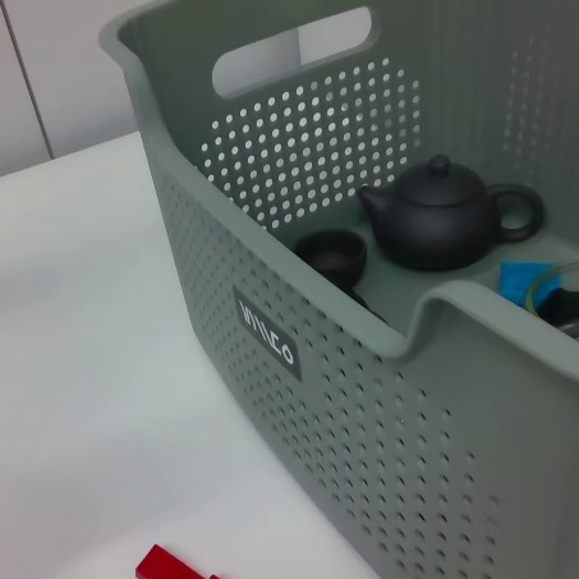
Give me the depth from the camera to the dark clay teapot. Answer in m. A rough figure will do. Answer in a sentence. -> The range from the camera to the dark clay teapot is 0.48 m.
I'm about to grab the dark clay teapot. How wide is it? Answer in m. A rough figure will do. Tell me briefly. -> The dark clay teapot is approximately 0.09 m in width.
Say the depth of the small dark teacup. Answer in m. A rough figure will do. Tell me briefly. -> The depth of the small dark teacup is 0.51 m.
